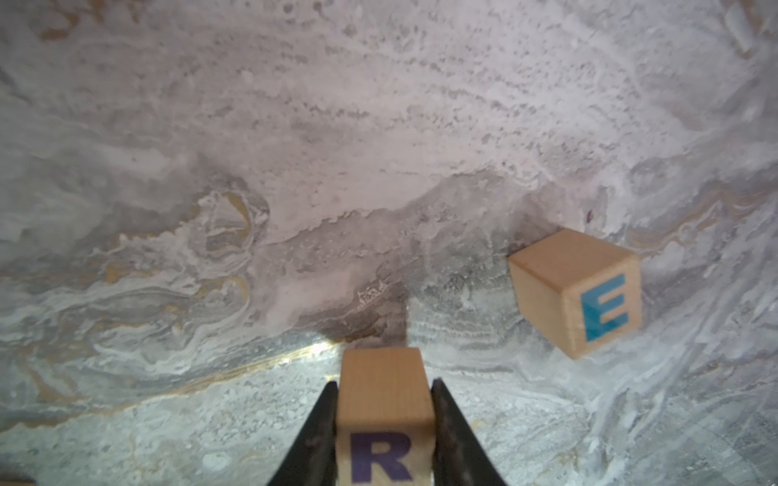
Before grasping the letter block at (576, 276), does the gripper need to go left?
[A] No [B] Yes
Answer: [A]
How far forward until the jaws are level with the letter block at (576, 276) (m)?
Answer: 0.012 m
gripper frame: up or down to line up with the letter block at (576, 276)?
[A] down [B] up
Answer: [B]
